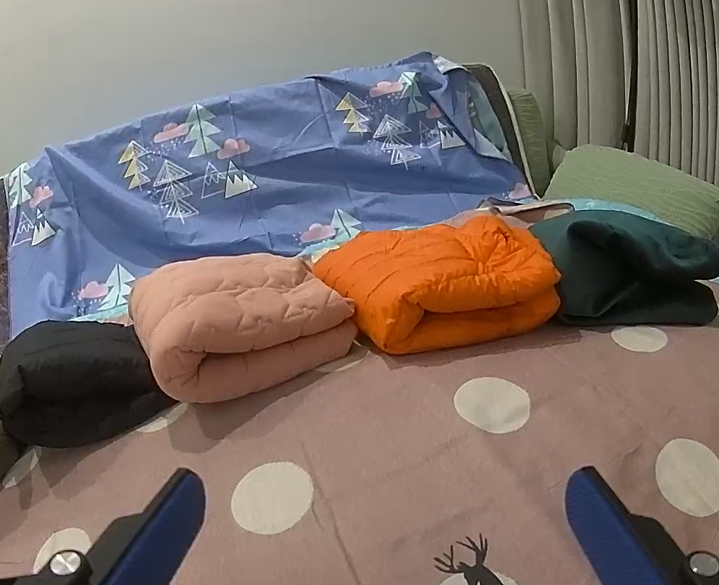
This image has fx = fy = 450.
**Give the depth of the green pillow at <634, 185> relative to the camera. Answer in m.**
Close to 0.918m.

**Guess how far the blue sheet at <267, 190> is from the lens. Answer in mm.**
I'd say 1111mm.

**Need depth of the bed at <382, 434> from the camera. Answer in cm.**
Approximately 36.2cm.

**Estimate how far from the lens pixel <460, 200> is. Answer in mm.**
Depth: 1168mm.

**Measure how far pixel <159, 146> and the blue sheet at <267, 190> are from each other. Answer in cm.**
About 32.9cm.

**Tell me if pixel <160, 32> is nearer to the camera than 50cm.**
no

